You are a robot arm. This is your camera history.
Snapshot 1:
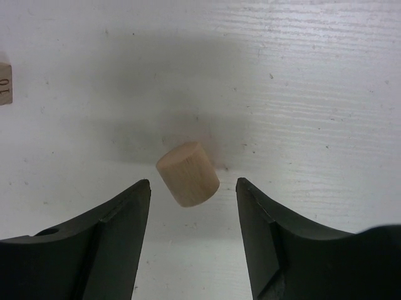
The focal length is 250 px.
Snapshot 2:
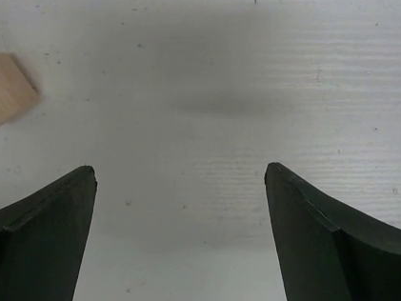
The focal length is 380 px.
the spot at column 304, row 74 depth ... 17.9 centimetres.
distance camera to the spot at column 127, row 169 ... 21.0 centimetres.
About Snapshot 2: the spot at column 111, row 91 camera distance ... 19.3 centimetres.
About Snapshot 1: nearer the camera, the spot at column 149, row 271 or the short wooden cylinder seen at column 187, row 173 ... The short wooden cylinder seen at column 187, row 173.
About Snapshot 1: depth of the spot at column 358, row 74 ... 13.5 centimetres.
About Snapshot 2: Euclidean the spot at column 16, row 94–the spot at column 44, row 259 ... 10.5 centimetres.
